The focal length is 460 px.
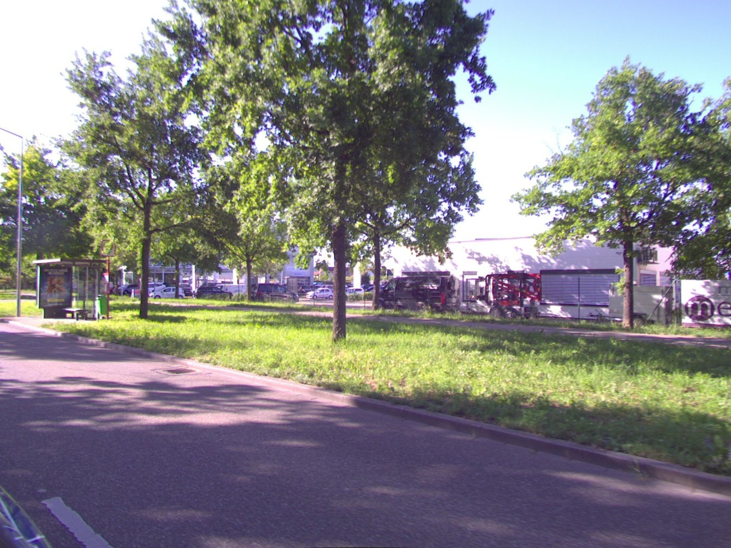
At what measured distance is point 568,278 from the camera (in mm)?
24872

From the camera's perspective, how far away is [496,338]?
39.0 ft

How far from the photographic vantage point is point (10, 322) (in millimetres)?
18747

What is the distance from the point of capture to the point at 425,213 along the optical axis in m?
24.7

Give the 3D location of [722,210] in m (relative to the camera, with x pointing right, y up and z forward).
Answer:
(12.94, 2.22, 16.66)

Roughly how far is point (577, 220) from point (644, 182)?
2403 mm

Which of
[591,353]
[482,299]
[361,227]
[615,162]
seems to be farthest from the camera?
[482,299]

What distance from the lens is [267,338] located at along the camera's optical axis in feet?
35.7

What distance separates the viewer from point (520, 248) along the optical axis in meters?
26.7

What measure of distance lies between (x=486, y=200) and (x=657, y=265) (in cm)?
1087

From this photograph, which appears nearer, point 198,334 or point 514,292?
point 198,334

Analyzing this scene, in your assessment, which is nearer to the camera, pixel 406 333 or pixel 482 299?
pixel 406 333

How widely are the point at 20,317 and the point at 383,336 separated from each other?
1957 centimetres

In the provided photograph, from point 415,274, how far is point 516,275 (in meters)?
8.89

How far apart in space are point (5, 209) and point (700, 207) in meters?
33.5

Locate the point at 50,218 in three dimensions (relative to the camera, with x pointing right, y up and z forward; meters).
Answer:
(-18.50, 3.13, 26.56)

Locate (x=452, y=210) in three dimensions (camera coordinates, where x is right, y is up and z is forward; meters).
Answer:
(4.41, 3.11, 23.09)

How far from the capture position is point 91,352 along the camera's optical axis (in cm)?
1055

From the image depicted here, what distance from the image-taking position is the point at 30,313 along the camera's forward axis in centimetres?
2293

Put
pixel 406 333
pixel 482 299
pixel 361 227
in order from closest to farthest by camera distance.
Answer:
pixel 361 227, pixel 406 333, pixel 482 299

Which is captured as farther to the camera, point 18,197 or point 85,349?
point 18,197

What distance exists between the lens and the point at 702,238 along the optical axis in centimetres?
1818

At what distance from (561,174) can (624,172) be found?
237 cm
